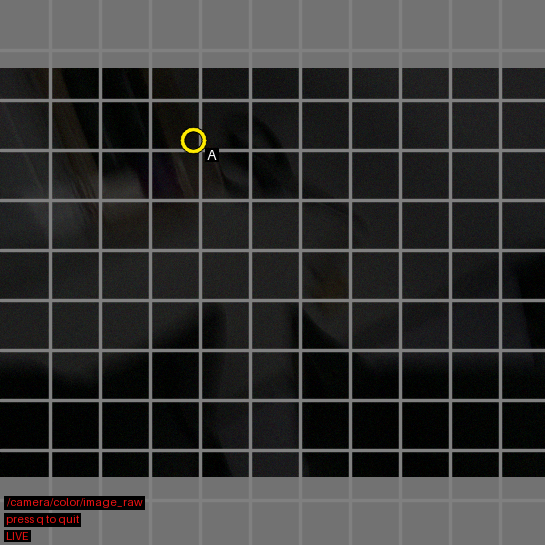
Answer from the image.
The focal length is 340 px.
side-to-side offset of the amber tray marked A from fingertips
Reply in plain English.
Around 46 millimetres left.
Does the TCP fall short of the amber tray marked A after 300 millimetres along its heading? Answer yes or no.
no
